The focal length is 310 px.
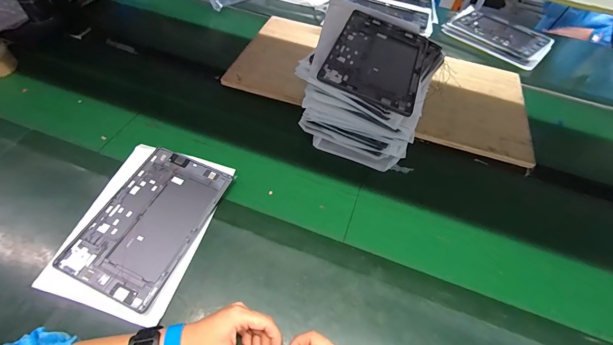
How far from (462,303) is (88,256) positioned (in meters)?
0.574

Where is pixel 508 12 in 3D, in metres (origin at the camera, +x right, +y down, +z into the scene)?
(1.429, -1.133, 2.227)

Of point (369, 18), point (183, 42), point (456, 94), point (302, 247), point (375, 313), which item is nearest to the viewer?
point (375, 313)

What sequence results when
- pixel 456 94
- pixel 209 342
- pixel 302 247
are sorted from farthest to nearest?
pixel 456 94
pixel 302 247
pixel 209 342

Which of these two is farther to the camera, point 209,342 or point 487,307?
point 487,307

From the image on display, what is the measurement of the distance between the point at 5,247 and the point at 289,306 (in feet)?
1.437

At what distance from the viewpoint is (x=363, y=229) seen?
558mm

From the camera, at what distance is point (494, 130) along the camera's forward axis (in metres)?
0.698

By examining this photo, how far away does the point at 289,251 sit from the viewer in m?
0.501

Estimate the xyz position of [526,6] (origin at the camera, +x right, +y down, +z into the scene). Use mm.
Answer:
(1510, -1142, 2168)

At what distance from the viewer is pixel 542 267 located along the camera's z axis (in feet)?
1.818

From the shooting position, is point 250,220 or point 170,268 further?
point 250,220

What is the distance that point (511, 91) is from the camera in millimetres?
784

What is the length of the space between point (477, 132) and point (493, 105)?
10.5 cm

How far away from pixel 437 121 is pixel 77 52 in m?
0.921

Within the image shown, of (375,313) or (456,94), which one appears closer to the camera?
(375,313)

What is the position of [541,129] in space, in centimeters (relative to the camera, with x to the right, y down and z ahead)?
(85.8, -15.7, 115.5)

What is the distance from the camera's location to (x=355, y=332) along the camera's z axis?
44.5 cm

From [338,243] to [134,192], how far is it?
36.2 cm

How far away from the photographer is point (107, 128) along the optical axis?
0.621m

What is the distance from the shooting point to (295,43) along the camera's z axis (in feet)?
2.778

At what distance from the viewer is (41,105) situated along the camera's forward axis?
655 mm

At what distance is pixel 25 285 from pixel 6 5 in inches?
28.78
